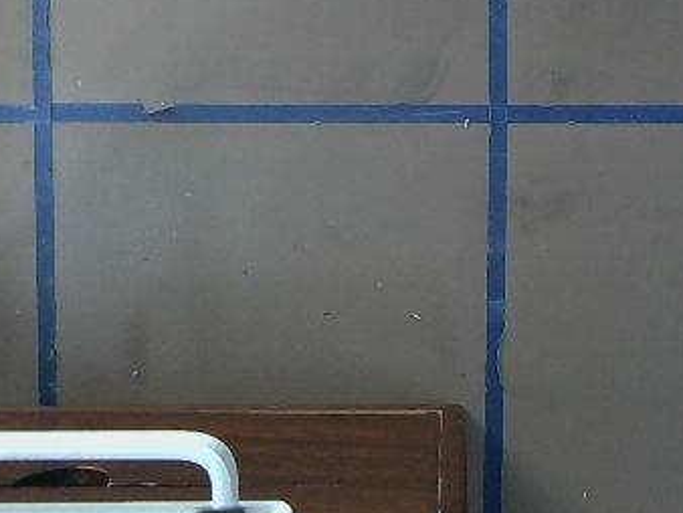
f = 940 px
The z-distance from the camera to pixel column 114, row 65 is 51 cm.
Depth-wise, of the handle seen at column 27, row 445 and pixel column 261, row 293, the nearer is the handle seen at column 27, row 445.
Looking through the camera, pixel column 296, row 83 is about 50 cm away.
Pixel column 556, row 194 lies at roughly 49 cm from the camera.
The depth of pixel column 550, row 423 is 51 cm.
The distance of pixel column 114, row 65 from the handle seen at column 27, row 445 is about 22 cm.
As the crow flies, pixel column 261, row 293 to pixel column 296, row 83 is 12 cm.
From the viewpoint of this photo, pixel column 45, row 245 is 53 cm away.
